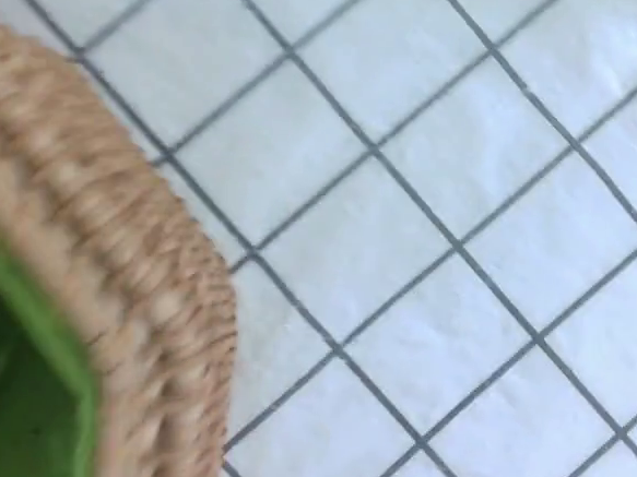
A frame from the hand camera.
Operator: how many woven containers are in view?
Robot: There is one woven container in view.
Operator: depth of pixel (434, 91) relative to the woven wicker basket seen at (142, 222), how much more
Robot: approximately 12.6 cm
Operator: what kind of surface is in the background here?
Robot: White surface with dark grid lines
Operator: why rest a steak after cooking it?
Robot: So it keeps its juices
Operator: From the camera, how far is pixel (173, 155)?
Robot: approximately 30.7 cm
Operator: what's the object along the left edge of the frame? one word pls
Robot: Basket
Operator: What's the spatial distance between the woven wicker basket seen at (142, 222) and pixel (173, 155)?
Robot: approximately 12.7 cm
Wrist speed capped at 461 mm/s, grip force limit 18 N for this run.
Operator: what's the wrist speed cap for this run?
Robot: The wrist speed is capped at 461 mm/s.
